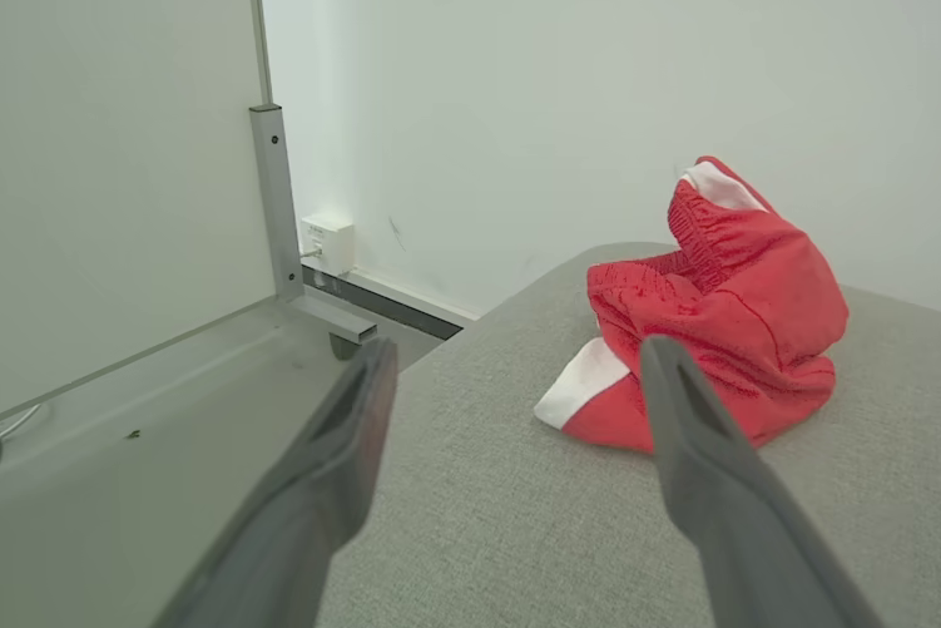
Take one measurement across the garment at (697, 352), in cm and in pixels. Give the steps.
Actual span ≈ 12.6 cm
Edge pixels: (609, 264), (779, 433)
Span in pixels = √((779 − 609)² + (433 − 264)²) = 240 px
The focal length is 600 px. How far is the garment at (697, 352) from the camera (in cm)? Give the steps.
Depth = focal length × actual span / span in pixels = 600 × 12.6 / 240 = 31.5 cm
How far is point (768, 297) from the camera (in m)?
0.304
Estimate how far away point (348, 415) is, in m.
0.088
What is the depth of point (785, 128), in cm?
63.8
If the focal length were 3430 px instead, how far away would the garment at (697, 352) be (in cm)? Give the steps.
Depth = focal length × actual span / span in pixels = 3430 × 12.6 / 240 = 180.1 cm
